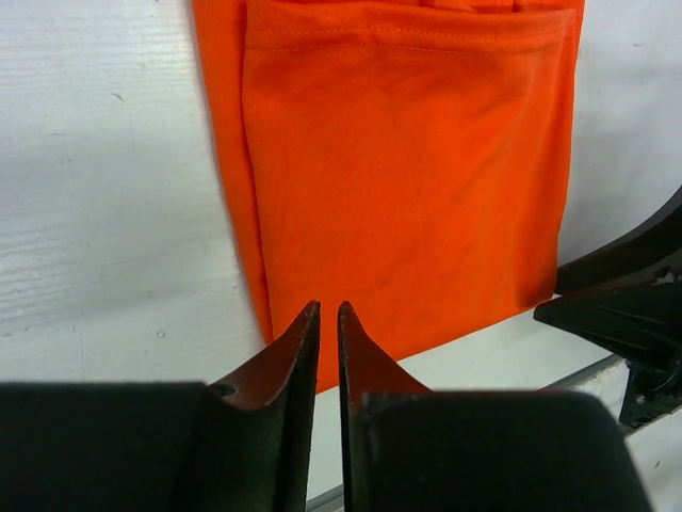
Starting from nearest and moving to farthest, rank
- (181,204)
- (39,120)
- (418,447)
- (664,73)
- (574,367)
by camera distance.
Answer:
(418,447), (39,120), (181,204), (664,73), (574,367)

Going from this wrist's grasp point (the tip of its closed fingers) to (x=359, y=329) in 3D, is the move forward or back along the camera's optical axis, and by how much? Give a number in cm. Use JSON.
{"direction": "back", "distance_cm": 3.1}

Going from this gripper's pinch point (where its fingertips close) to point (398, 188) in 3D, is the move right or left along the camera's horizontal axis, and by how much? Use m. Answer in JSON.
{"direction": "right", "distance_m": 0.035}

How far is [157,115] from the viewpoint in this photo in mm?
170

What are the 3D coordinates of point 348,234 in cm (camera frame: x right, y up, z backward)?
(0.1, 1.3, -21.5)

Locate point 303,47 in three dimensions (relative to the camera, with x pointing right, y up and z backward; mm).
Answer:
(-19, 90, -175)

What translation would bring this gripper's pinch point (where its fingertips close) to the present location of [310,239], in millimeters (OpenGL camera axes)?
(-10, 34, -59)

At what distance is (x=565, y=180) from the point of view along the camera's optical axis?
0.909 ft

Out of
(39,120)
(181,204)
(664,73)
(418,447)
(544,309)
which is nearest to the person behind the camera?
(418,447)

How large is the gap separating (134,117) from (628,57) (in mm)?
323

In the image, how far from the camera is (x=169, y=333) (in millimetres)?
199

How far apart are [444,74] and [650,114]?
0.220m

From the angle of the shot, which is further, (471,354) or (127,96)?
(471,354)

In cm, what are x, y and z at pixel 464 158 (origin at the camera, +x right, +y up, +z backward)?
(6.4, 5.6, -23.0)

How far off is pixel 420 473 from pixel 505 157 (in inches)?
9.72

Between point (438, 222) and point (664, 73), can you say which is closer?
point (438, 222)

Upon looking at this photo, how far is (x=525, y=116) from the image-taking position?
0.797 ft

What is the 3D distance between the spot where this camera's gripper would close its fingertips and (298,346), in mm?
47

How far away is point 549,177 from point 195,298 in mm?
231

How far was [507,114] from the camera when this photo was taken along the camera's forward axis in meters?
0.232

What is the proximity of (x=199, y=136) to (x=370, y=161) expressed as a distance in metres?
0.081

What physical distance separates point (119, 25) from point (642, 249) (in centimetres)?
32.1

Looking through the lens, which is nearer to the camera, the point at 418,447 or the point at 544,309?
the point at 418,447

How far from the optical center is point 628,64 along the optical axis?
0.962ft

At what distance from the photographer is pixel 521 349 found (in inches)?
13.09

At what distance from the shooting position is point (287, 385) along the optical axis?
7.7cm

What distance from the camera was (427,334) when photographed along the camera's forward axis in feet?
0.863
